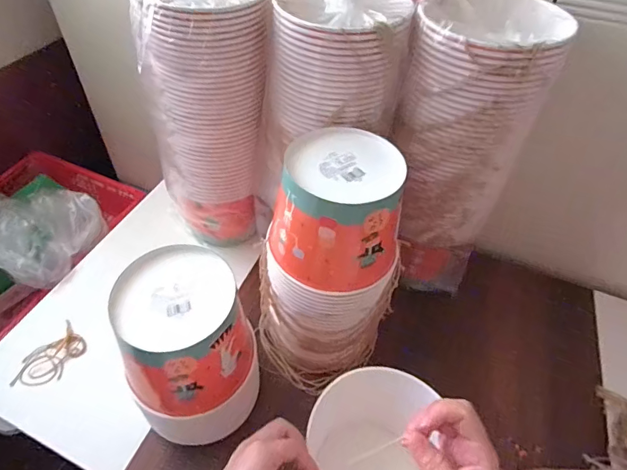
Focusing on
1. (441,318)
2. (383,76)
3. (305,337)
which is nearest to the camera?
(383,76)

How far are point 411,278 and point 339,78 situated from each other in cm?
38.2

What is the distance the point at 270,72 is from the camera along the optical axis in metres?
0.51

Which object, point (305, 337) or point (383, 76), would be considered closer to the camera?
point (383, 76)

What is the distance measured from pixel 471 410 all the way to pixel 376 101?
1.095 feet

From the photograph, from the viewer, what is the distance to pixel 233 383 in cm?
49.5

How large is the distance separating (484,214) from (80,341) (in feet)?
2.05

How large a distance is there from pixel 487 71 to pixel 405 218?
0.794 feet

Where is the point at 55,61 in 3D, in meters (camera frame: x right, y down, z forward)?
(-0.630, -0.426, 0.944)

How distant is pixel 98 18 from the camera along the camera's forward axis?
969mm

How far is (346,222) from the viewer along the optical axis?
425mm

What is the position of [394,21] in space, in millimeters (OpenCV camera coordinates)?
(88, -232, 439)

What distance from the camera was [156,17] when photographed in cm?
45.0

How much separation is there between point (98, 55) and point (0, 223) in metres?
0.59

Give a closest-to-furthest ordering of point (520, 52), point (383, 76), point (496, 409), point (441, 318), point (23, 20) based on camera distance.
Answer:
point (520, 52)
point (383, 76)
point (496, 409)
point (441, 318)
point (23, 20)

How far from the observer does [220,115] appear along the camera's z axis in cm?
56.1

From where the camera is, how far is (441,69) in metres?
0.44

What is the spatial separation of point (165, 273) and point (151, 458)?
0.25 meters

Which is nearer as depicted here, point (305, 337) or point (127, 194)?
point (305, 337)

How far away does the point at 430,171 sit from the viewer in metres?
0.54

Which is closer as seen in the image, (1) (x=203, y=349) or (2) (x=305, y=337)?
(1) (x=203, y=349)

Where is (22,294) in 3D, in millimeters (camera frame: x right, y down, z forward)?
(-597, 121, 829)

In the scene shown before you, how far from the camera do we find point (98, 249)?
74.5cm
